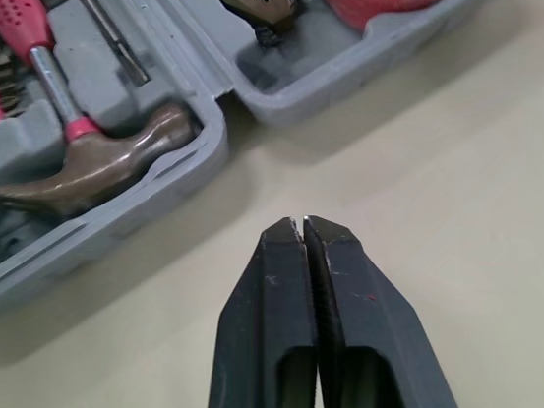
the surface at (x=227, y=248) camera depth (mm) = 127
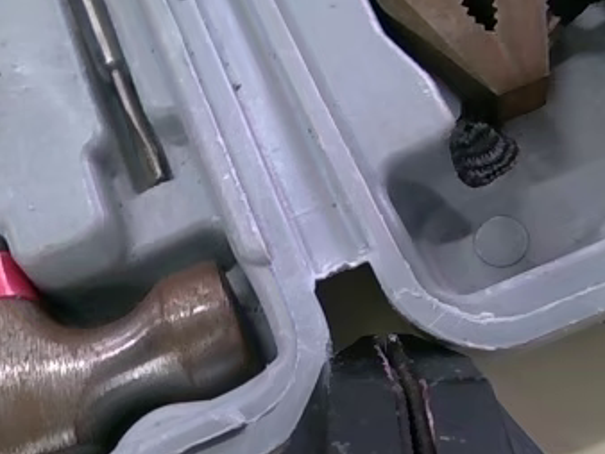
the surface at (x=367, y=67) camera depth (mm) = 108
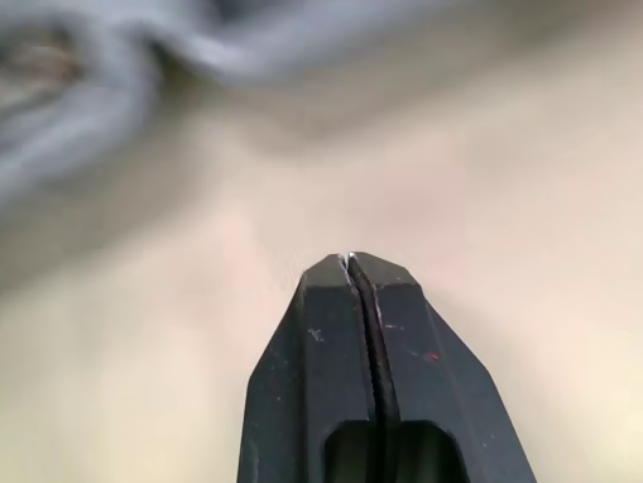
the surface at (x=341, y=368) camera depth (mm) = 64
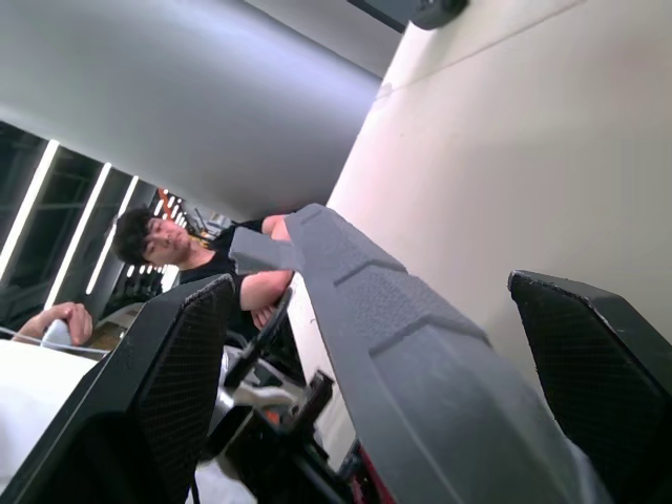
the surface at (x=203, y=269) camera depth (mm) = 1310
